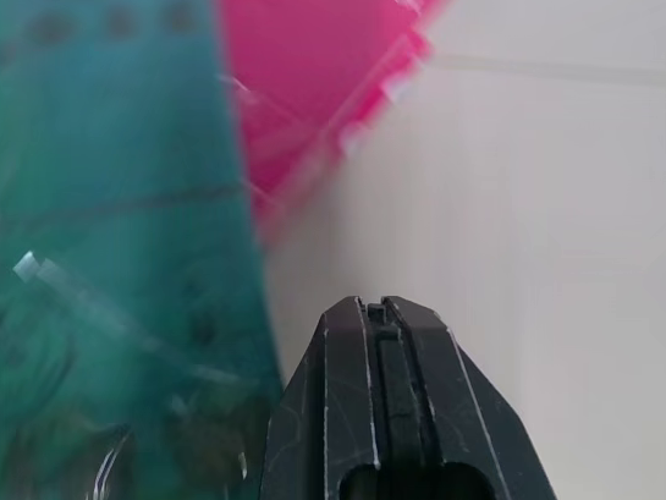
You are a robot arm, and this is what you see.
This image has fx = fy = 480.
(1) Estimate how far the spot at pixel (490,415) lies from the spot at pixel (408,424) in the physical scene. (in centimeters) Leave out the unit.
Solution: 1.1
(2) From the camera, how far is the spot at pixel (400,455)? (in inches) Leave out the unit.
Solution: 2.3
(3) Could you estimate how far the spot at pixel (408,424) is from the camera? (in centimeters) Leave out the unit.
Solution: 6.2
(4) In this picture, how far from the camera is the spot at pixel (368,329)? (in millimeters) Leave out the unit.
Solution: 76
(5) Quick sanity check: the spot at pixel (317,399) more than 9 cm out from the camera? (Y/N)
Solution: N
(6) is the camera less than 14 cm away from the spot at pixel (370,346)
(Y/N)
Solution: Y
